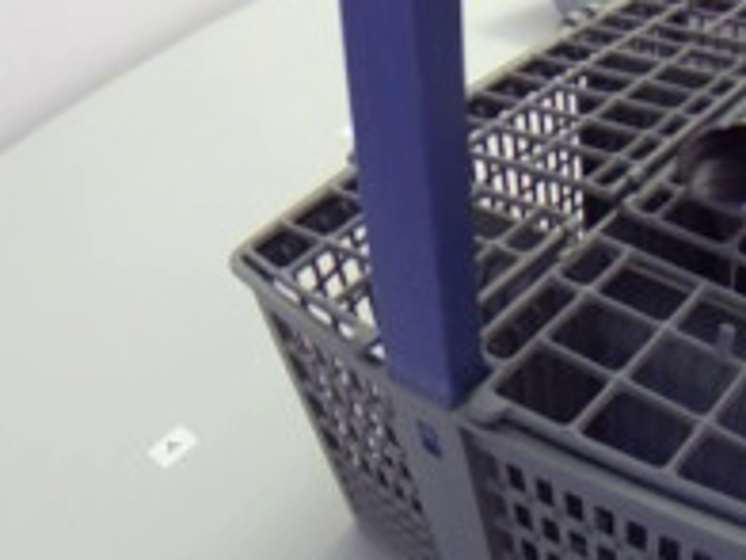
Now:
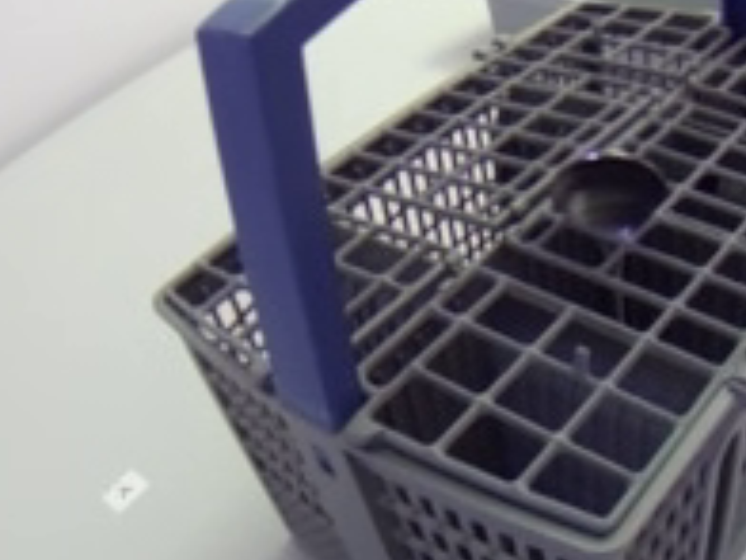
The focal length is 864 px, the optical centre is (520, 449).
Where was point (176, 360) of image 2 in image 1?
[245, 325]
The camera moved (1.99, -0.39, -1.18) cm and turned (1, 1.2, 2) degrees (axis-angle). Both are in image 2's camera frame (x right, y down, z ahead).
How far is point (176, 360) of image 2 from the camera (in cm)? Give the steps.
Match in image 1: (245, 325)
Lens distortion: too large to triangulate
Depth by eye ~ 38.0 cm
